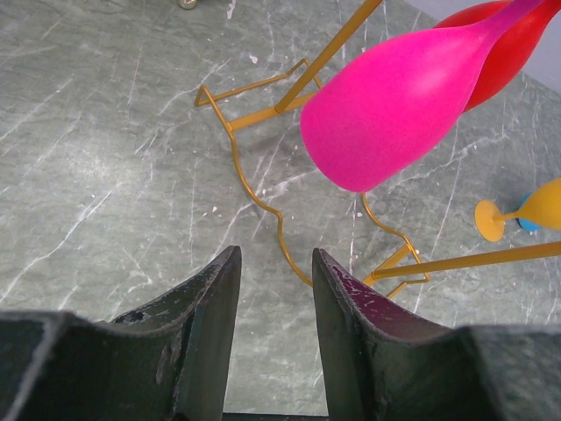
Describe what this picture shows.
Black gripper fingers point over a grey marbled surface where a gold-coloured wire rack stands, with bright pink, red and orange goblet-like objects at the right.

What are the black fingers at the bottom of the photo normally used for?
They are used for gripping and picking up objects.

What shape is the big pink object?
It is shaped like a rounded goblet that narrows toward a stem.

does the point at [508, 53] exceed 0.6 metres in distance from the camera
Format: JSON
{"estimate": false}

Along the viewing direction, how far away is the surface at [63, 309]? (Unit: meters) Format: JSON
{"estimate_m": 0.314}

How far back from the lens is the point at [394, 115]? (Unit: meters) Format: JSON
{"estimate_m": 0.192}

